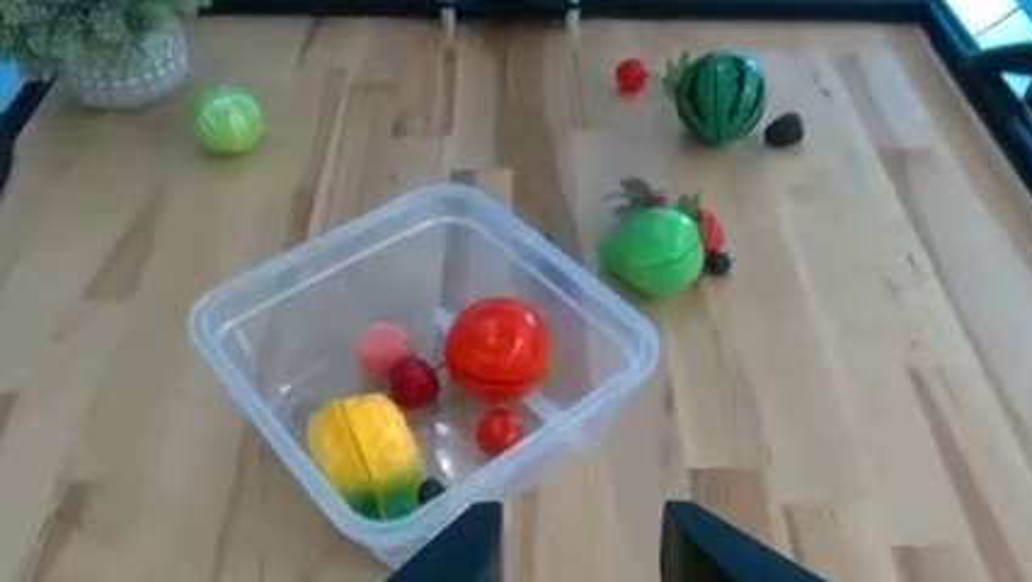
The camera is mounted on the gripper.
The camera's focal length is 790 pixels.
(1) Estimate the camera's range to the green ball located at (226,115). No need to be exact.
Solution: ~53 cm
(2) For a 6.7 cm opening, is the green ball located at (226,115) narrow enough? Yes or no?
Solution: Yes
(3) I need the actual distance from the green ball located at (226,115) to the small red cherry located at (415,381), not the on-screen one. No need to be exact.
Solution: ~27 cm
